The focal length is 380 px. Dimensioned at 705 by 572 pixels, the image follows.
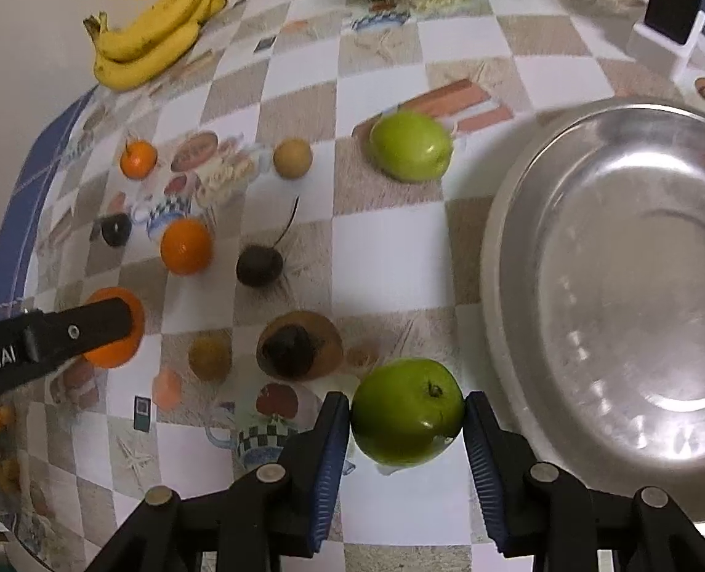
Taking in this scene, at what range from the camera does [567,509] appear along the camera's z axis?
0.055 m

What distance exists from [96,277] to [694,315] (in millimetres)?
451

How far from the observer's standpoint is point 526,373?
145 mm

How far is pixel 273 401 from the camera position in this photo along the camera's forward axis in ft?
0.664

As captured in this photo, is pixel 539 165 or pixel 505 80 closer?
pixel 539 165

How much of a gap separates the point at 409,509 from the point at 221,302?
16.6 centimetres

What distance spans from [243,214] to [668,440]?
292mm

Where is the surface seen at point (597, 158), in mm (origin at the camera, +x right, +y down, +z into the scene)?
(137, -76, 175)

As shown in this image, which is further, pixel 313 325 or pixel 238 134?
pixel 238 134

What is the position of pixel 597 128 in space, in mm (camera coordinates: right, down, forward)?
(132, -91, 165)

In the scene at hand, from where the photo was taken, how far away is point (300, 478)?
0.077 meters

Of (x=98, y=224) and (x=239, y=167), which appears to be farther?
(x=98, y=224)

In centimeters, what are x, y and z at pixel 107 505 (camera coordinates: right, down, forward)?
(-21.0, 17.2, 22.4)

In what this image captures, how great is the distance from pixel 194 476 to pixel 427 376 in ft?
0.601

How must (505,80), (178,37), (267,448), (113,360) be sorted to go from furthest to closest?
(178,37) → (505,80) → (267,448) → (113,360)

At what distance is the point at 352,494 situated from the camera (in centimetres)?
17.4

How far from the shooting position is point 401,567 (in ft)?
0.503

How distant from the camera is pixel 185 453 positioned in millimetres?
211

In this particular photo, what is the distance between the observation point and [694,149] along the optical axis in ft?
0.491

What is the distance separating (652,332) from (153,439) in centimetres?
31.5

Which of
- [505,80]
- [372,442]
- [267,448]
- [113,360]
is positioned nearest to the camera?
[372,442]

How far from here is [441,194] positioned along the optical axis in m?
0.208

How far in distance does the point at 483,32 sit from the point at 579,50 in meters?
0.077
